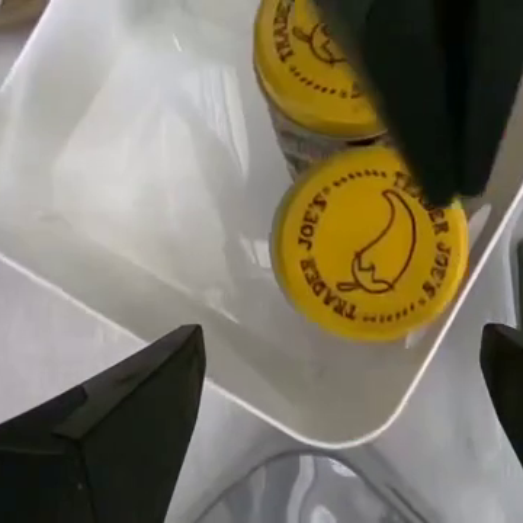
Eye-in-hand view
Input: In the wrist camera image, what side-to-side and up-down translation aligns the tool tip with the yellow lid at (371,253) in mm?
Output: Go 6 millimeters right and 18 millimeters up.
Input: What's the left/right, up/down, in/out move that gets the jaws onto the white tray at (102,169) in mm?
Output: 111 millimeters left, 17 millimeters up and 142 millimeters forward in the hand's frame.
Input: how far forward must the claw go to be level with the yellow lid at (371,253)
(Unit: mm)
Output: 12 millimeters in the pointing direction.
